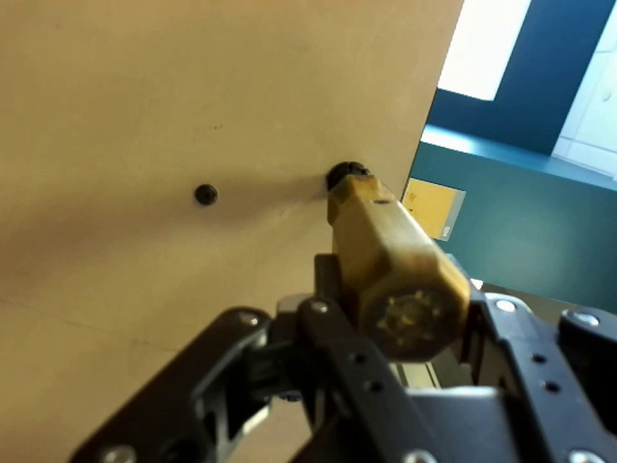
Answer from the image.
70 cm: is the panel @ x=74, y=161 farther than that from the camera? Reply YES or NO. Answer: NO
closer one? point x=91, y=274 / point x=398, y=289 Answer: point x=398, y=289
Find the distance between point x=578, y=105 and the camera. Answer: 283 cm
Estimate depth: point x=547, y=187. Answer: 209 cm
